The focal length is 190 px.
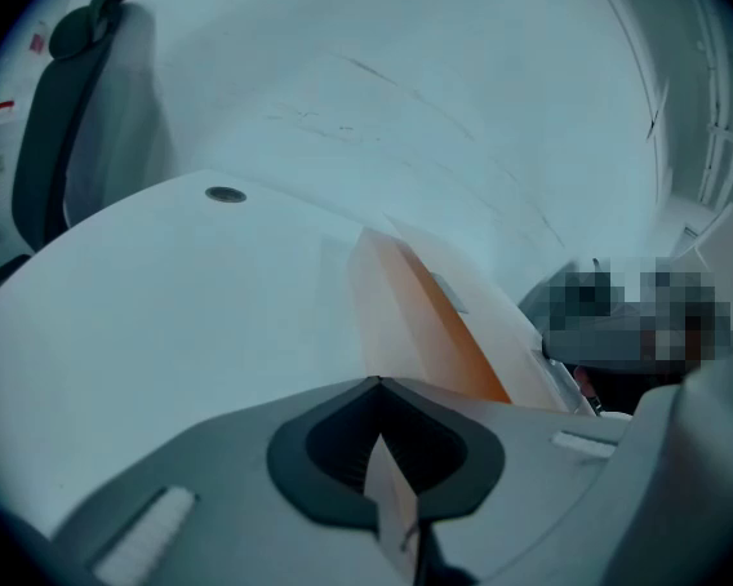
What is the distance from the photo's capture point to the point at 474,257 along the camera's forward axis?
57.7 centimetres

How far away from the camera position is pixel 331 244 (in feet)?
1.023

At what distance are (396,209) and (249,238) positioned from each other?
13.63 inches

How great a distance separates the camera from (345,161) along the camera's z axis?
367mm

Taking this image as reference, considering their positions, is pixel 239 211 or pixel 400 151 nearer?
pixel 239 211

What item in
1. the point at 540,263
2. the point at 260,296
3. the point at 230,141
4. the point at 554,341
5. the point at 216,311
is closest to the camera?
the point at 554,341

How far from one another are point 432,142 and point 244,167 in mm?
419

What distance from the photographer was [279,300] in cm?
18.5

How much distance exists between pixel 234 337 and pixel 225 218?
0.612 ft

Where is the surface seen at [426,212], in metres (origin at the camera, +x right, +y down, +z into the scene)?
(0.154, -0.209, 0.464)

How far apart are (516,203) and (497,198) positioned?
0.087 m

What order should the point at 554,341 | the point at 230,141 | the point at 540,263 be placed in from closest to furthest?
the point at 554,341 < the point at 230,141 < the point at 540,263

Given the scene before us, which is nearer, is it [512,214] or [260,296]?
[260,296]

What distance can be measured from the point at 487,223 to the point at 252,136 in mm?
644

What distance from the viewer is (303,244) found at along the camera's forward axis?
0.275 m

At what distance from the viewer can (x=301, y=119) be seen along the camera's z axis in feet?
0.979

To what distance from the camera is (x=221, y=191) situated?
0.879 feet

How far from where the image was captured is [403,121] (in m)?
0.322

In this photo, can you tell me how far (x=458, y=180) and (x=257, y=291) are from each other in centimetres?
49.9

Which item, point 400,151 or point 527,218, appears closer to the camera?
point 400,151

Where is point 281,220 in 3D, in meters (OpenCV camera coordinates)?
(-0.139, -0.118, 0.295)

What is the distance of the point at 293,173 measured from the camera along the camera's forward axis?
36.6 cm

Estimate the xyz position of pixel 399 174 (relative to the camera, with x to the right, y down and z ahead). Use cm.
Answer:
(7.3, -27.1, 39.8)
